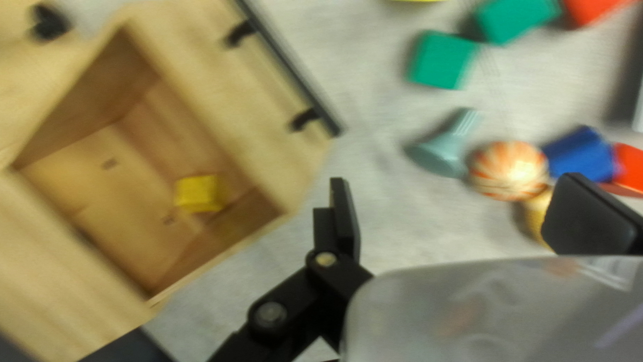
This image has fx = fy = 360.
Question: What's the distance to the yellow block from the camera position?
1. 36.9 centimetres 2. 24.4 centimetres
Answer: 1

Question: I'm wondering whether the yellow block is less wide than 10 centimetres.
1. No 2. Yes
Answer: 2

